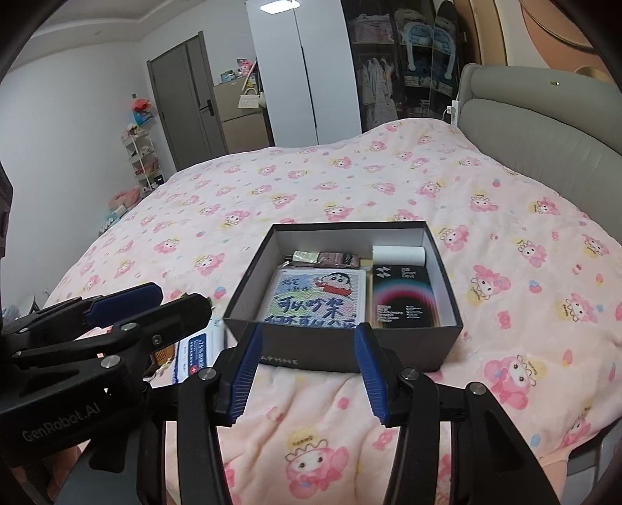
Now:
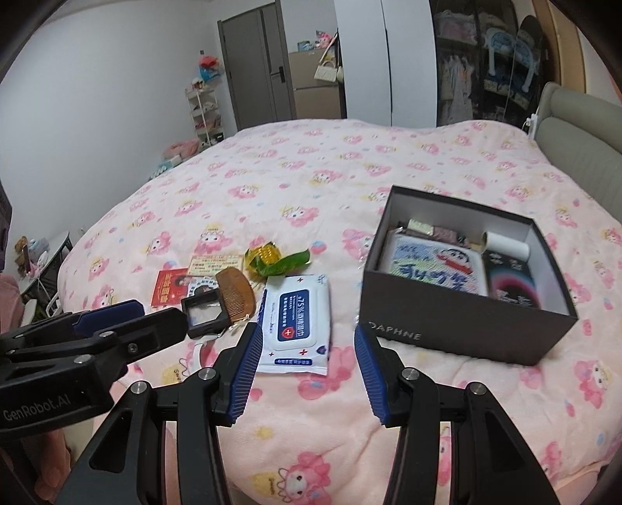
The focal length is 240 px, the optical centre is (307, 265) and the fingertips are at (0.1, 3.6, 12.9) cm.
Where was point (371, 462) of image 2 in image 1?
[261, 468]
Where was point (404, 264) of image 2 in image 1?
[283, 298]
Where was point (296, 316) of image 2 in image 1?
[198, 356]
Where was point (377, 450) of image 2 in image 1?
[265, 458]
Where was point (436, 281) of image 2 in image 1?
[311, 310]
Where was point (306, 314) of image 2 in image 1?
[205, 353]
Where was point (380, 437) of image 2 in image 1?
[269, 447]
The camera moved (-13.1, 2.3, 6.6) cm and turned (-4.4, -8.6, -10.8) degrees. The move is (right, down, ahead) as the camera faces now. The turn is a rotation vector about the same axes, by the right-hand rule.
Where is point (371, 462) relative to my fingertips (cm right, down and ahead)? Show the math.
Same point in image 1: (261, 468)
Lens distortion: too large to triangulate
Depth ≈ 17.6 cm
Right of the camera ≈ 6.5 cm
Down from the camera ≈ 20.0 cm
Offset = (right, down, depth) - fingertips = (6.5, 20.0, 17.6) - (0.1, 3.6, 12.9) = (6.4, 16.4, 4.7) cm
Between the fingers? no
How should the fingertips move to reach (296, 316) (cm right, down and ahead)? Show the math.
Same point in image 1: (198, 356)
Lens distortion: too large to triangulate
Depth ≈ 31.0 cm
Right of the camera = (x - centre x) × depth / focal length = (296 - 307) × 31.0 / 240 = -1.4 cm
Down from the camera = (y - centre y) × depth / focal length = (316 - 265) × 31.0 / 240 = 6.6 cm
Offset = (right, down, depth) - fingertips = (-1.4, 6.6, 31.0) - (0.1, 3.6, 12.9) = (-1.5, 3.0, 18.1) cm
Between the fingers? no
